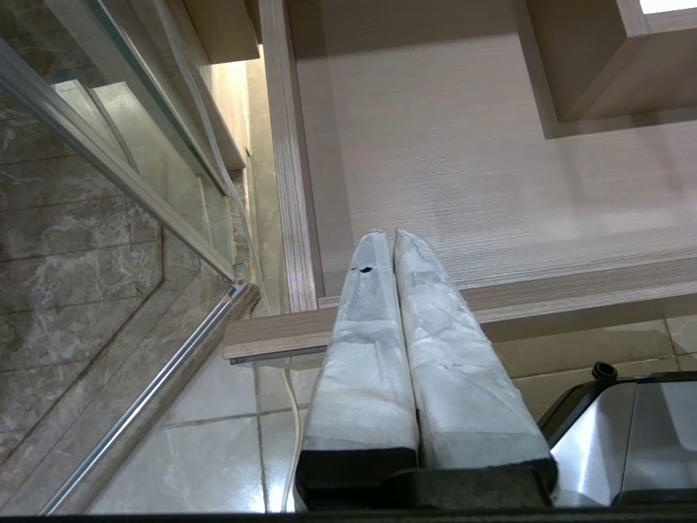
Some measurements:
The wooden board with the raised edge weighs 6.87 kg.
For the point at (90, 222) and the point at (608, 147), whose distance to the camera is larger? The point at (90, 222)
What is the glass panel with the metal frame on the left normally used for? It is normally used to close off an area, such as a shower, and keep water in.
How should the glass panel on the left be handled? Gently, without knocking the glass.
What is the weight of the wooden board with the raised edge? The wooden board weighs 6.87 kg.
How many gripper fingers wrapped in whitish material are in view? Two fingers.
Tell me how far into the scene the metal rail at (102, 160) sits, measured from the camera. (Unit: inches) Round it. 12 inches
